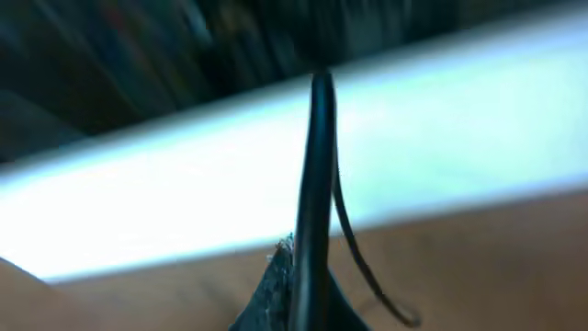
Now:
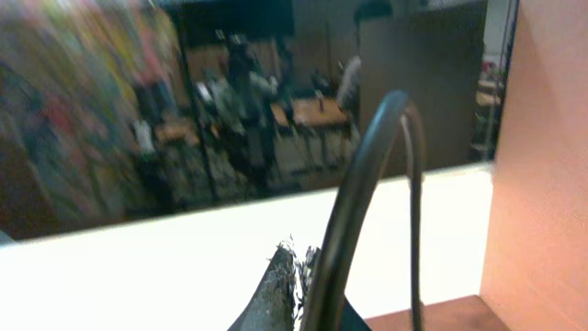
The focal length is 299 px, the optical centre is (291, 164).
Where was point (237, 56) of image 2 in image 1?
out of view
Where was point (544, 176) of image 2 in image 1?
out of view
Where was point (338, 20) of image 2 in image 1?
out of view
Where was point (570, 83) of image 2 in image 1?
out of view
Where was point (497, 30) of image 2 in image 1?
out of view
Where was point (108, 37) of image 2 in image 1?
out of view
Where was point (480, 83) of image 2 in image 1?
out of view
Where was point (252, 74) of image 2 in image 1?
out of view
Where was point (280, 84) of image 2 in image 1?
out of view
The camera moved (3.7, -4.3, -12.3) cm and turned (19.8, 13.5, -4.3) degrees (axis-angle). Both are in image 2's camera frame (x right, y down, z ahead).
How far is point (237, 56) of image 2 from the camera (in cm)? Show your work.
Same point in image 1: out of view, so can't triangulate
Estimated depth ≈ 62.6 cm
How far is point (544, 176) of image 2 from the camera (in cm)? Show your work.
Same point in image 1: out of view, so can't triangulate
Estimated depth ≈ 57.4 cm
